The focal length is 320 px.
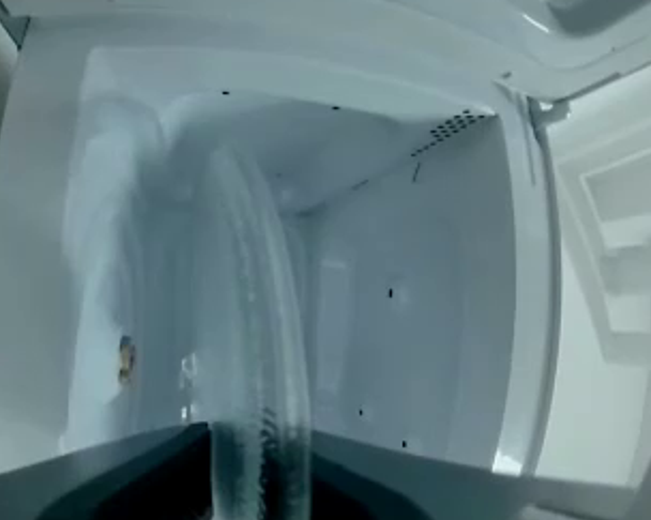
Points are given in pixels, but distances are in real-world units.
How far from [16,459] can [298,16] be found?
176mm

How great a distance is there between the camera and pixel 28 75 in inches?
2.72

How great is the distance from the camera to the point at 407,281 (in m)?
0.228

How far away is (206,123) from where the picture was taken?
178 mm

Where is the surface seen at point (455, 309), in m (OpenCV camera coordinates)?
(0.069, 0.025, 0.174)

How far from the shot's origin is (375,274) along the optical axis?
270 millimetres

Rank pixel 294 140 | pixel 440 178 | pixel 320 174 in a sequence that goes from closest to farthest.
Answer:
pixel 440 178 → pixel 294 140 → pixel 320 174

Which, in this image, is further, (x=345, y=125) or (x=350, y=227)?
(x=350, y=227)

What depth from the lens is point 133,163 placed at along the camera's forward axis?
0.563 ft

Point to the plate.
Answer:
[255, 347]

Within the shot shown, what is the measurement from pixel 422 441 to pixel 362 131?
193 mm

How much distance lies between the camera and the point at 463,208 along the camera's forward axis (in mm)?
167

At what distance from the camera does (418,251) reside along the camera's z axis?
0.213 m

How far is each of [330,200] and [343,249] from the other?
0.047 meters

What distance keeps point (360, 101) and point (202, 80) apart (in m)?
0.068

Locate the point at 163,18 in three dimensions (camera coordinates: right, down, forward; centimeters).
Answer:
(-4.7, -8.1, 8.2)

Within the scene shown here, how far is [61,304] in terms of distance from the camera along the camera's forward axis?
0.077 m

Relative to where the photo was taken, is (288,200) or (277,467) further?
(288,200)
